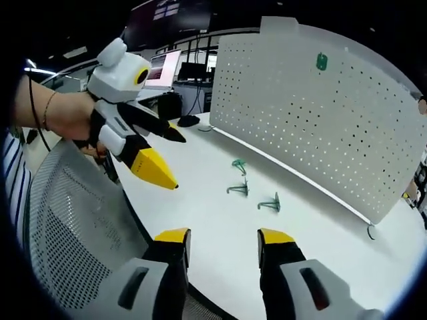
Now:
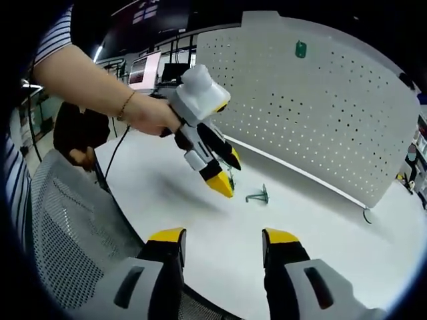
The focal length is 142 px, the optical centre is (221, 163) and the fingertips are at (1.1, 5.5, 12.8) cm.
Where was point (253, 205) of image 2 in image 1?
[265, 212]
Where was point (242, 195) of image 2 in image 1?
[255, 201]
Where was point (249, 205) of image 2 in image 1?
[260, 212]
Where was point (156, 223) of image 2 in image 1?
[165, 223]
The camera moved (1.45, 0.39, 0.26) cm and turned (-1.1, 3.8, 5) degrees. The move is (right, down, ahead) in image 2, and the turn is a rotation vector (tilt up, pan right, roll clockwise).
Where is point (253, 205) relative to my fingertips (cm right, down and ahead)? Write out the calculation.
Match in image 1: (265, 212)
Lens distortion: small
Corrected for the turn = (265, 212) rotated by (1.1, -3.8, -5) degrees = (258, 205)
Parallax in x = 258 - 253 = 5 px, too small to triangulate
Depth by eye ≈ 25.8 cm
Right of the camera ≈ 6.1 cm
Down from the camera ≈ 7.9 cm
From the fingertips = (right, down, depth) - fingertips = (6.1, 7.9, 25.8) - (1.1, 5.5, 12.8) = (5.0, 2.4, 13.0) cm
Between the fingers? no
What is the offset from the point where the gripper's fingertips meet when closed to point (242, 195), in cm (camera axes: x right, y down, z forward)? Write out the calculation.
Match in image 1: (255, 201)
Lens distortion: small
Corrected for the turn = (255, 201) rotated by (1.1, -3.8, -5) degrees = (248, 195)
Parallax in x = 248 - 242 = 6 px, too small to triangulate
Depth by eye ≈ 27.7 cm
Right of the camera = (x - centre x) · depth / focal length = (242 - 221) · 27.7 / 142 = 4.1 cm
Down from the camera = (y - centre y) · depth / focal length = (195 - 163) · 27.7 / 142 = 6.2 cm
From the fingertips = (right, down, depth) - fingertips = (4.1, 6.2, 27.7) - (1.1, 5.5, 12.8) = (3.0, 0.7, 14.9) cm
Between the fingers? no
